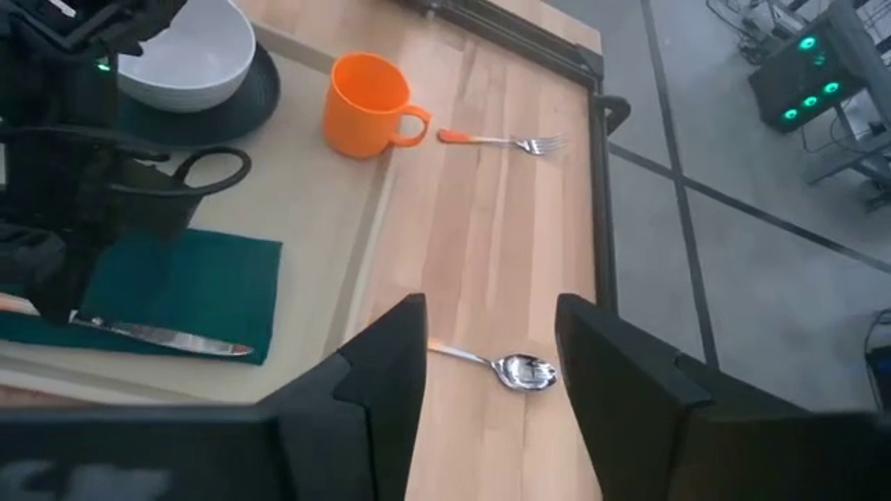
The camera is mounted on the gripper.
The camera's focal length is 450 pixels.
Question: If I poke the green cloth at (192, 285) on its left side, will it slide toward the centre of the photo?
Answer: yes

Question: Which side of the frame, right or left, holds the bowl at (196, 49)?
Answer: left

